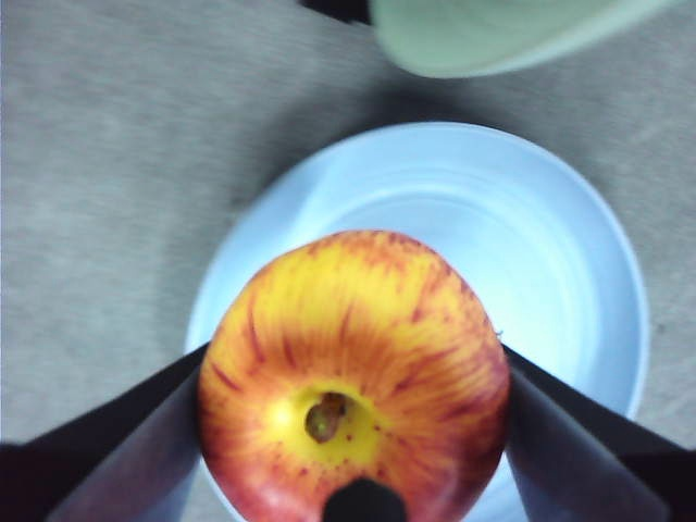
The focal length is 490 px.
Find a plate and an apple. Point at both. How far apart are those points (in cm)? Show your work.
Plate: at (545, 255), depth: about 23.4 cm
Apple: at (353, 364), depth: about 9.1 cm
Gap across the image: about 9.3 cm
Depth gap = 23.4 - 9.1 = 14.3 cm
Total distance = sqrt(gap across the image^2 + depth gap^2) = sqrt(9.3^2 + 14.3^2) = 17.1 cm
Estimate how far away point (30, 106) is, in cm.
18.8
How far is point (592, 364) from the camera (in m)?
0.242
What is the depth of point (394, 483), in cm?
9.3
